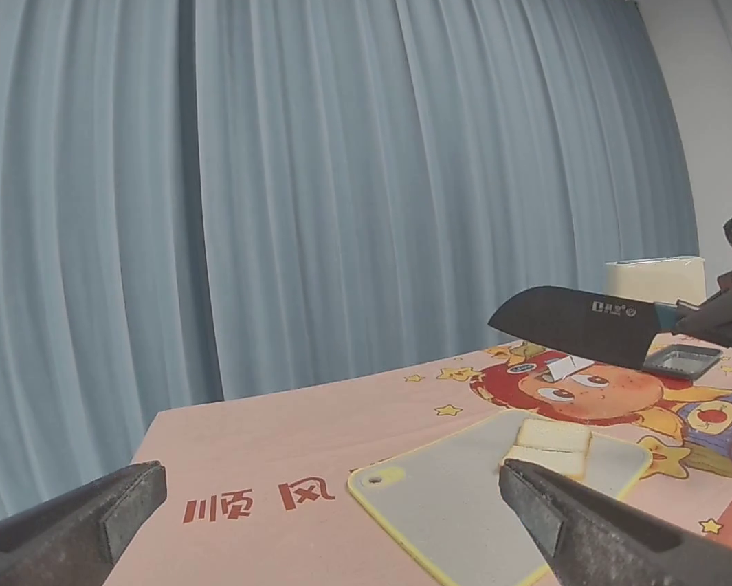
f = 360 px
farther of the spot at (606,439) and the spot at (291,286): The spot at (291,286).
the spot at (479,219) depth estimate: 137 centimeters.
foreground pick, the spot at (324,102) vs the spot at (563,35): The spot at (324,102).
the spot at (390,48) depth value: 124 centimeters.
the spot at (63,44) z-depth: 78 centimeters.
